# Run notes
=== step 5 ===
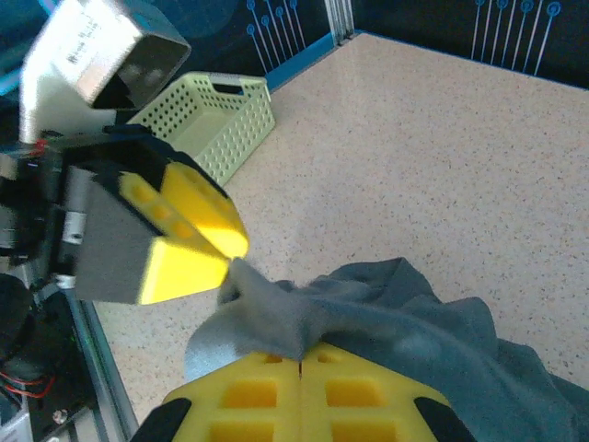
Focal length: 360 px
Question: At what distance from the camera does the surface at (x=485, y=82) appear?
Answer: 22.0 inches.

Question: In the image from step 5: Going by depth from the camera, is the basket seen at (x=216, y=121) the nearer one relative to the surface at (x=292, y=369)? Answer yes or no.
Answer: No.

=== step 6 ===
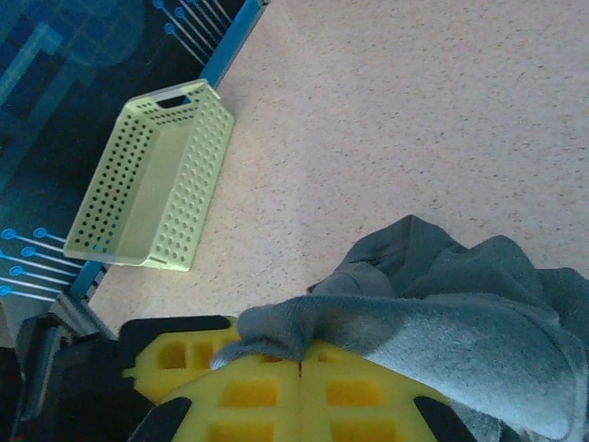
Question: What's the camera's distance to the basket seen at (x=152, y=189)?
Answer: 25.0 inches.

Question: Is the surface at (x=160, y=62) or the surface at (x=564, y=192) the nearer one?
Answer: The surface at (x=564, y=192).

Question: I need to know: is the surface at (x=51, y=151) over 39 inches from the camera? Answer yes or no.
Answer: No.

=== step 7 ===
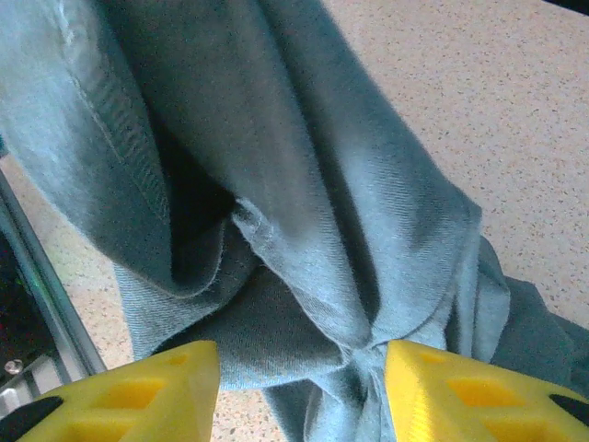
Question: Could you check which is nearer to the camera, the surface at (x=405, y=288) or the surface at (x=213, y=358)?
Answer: The surface at (x=213, y=358).

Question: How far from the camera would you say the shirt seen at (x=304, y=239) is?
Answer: 3.9 inches.

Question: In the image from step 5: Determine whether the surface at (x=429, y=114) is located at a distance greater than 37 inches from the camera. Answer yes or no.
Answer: No.

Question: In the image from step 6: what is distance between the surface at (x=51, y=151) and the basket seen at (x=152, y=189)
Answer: 6.4 inches.

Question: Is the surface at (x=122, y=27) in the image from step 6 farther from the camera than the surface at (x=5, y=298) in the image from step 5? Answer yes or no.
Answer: Yes.

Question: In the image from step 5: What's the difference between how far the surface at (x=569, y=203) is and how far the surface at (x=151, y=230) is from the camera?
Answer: 10.0 inches.

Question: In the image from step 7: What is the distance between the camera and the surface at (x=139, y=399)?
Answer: 2.9 inches.

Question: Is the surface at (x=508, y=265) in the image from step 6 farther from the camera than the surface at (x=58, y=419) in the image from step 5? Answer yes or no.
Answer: No.

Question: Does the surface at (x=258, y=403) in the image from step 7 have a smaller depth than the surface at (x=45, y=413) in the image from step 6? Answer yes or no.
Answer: No.

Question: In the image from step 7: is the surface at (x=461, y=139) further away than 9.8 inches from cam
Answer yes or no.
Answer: Yes.

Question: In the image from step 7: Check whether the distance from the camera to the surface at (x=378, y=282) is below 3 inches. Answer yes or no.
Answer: No.

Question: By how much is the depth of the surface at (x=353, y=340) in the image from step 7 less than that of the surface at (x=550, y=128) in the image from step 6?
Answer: 9.7 inches.

